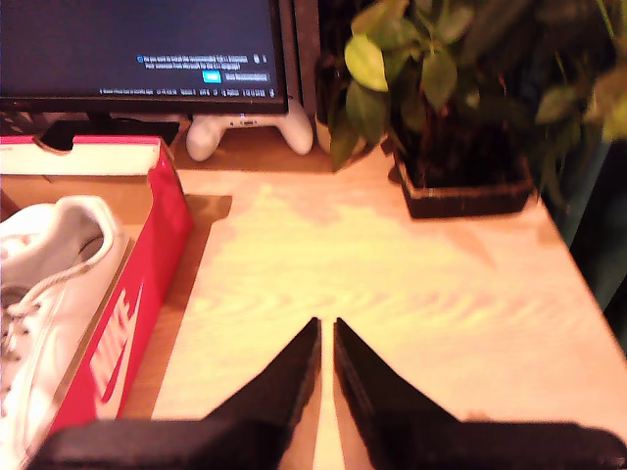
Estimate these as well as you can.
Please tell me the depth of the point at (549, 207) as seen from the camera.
48.4 cm
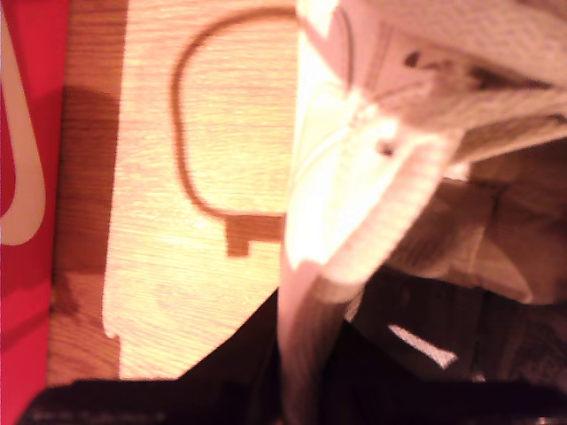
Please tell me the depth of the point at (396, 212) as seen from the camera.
6.4 cm
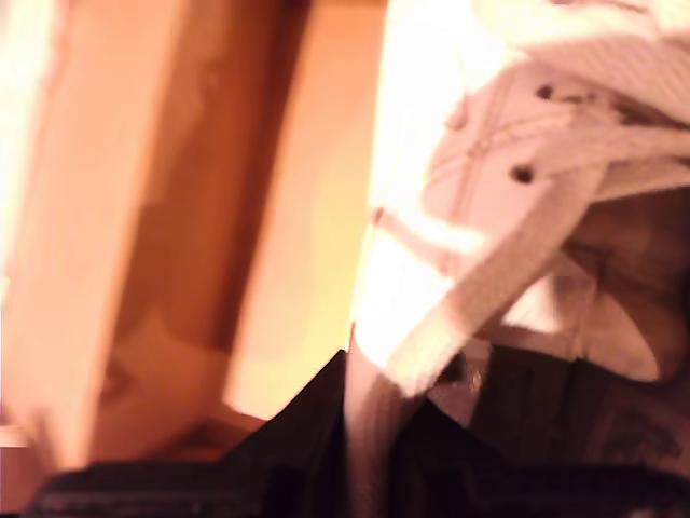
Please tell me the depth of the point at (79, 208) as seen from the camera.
29.4 cm
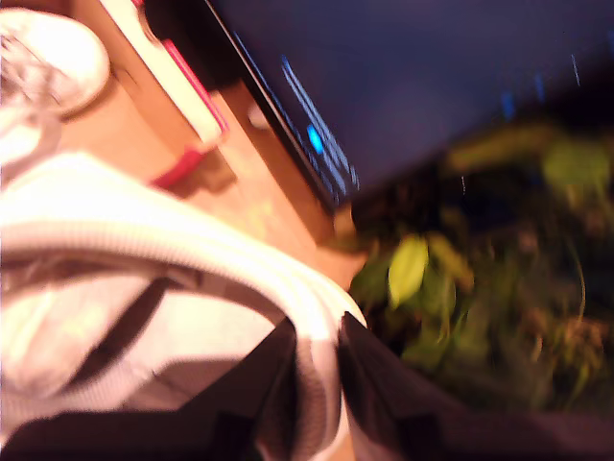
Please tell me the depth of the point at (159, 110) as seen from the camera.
41.3 cm
